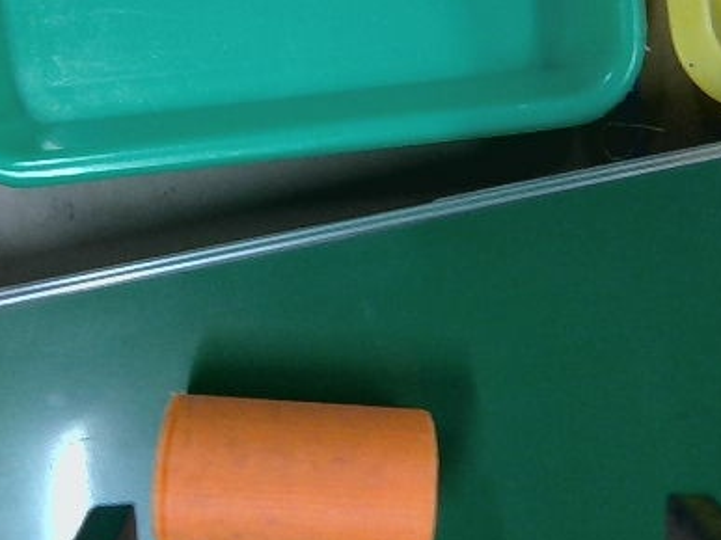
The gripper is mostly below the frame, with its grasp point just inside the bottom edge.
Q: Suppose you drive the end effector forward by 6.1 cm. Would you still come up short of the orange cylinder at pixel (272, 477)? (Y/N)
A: Y.
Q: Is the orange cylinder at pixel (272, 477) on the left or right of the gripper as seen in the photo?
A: Left.
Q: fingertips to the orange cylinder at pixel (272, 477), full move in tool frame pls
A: 3.0 cm left, then 2.9 cm down, then 8.9 cm forward.
